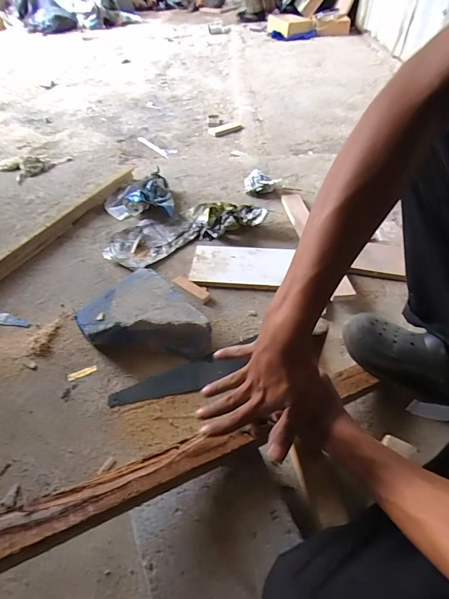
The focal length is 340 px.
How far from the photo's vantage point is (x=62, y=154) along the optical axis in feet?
4.568

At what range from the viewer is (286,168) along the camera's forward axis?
1243 millimetres

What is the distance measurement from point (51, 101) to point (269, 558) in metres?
2.135

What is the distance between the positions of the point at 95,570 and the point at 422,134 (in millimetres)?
652

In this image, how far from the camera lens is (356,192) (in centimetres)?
28.7

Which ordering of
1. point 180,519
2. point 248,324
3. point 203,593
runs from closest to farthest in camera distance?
point 203,593 → point 180,519 → point 248,324

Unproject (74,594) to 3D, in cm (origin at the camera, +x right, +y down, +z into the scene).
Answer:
(-20.5, 40.1, 47.4)

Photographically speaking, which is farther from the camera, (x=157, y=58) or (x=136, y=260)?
(x=157, y=58)

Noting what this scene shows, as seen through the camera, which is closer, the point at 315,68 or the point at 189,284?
the point at 189,284

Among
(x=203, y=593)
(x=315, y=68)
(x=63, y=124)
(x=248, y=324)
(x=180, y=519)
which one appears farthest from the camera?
(x=315, y=68)

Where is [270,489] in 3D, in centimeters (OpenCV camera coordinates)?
(6.5, 26.8, 49.2)

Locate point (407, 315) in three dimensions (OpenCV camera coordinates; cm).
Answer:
(33.2, 2.9, 62.7)

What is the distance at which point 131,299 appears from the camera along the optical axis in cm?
72.6

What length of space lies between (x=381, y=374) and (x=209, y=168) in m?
0.939

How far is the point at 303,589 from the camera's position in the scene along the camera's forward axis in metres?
0.316

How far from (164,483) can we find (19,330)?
0.542 meters

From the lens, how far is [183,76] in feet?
7.065

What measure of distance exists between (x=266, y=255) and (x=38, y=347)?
22.77 inches

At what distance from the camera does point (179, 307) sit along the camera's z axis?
71.3 cm

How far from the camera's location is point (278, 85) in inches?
81.13

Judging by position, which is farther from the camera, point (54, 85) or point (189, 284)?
point (54, 85)

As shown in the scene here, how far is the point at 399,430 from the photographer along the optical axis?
60.7 cm

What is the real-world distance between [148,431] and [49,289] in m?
0.455
